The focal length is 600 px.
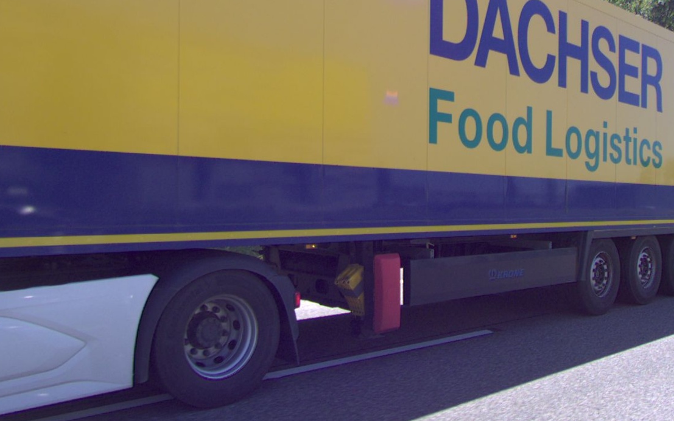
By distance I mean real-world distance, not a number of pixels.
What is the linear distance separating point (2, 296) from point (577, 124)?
243 inches

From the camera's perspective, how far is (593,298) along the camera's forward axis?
25.5 ft

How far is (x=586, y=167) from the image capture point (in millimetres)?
7271

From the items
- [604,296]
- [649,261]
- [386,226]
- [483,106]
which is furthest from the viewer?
[649,261]

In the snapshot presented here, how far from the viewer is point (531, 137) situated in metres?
6.58

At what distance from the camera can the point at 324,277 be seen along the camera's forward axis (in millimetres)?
7025

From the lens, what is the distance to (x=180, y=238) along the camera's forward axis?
411 cm

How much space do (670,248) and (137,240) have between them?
844 cm

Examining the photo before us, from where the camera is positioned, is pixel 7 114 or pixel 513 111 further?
pixel 513 111

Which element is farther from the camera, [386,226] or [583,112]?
[583,112]

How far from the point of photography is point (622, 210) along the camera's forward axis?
7.82 meters

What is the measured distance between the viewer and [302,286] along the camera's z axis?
7.34m

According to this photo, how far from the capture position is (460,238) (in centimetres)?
651

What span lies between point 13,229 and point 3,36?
1039 mm

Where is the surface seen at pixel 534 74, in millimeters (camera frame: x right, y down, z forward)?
(2220, -1460, 6603)

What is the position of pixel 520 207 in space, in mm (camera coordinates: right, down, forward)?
(1998, -34, 6441)

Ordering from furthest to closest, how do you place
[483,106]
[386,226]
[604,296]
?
[604,296] → [483,106] → [386,226]

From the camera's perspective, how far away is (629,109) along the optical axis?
7.93m

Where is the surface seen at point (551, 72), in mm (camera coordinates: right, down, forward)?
(2477, -1522, 6782)

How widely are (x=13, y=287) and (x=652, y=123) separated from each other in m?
8.12

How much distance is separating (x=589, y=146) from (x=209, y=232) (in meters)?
5.13

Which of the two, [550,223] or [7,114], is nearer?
[7,114]

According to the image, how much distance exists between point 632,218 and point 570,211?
1553 millimetres
